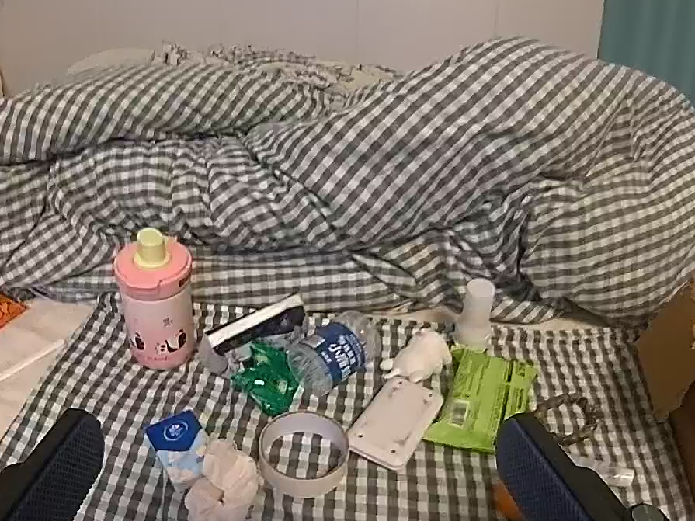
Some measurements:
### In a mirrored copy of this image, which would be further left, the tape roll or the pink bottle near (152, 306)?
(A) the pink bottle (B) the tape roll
(B)

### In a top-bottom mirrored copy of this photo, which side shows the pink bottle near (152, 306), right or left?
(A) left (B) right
(A)

